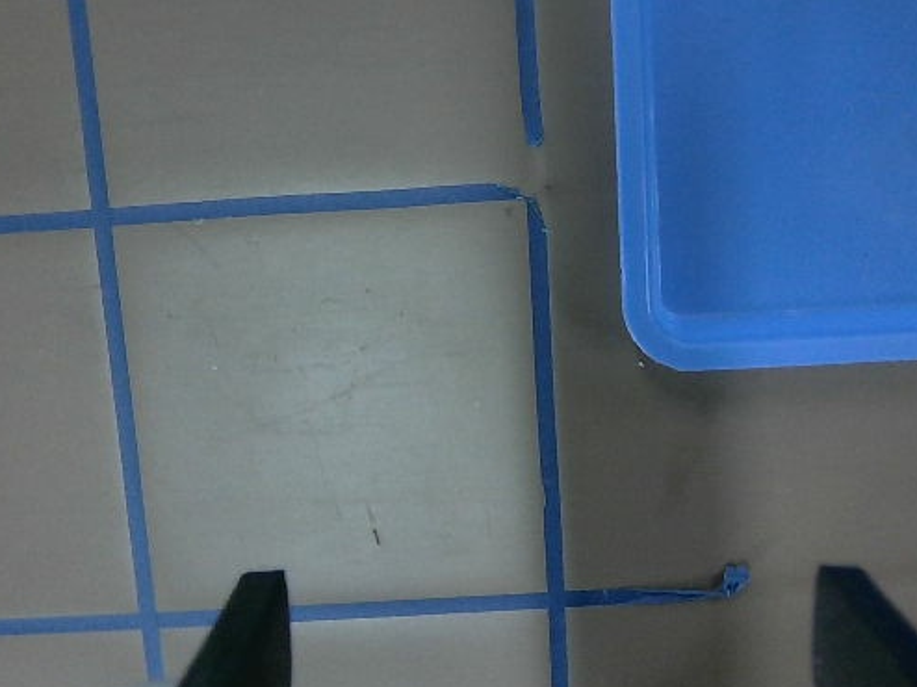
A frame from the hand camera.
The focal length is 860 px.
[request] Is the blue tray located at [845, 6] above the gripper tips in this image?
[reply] Yes.
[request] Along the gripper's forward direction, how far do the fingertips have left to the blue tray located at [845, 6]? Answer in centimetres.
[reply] 31.6 centimetres more.
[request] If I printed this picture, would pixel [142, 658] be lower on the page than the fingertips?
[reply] Yes.
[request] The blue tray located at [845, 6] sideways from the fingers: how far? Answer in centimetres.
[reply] Something like 17.8 centimetres to the right.
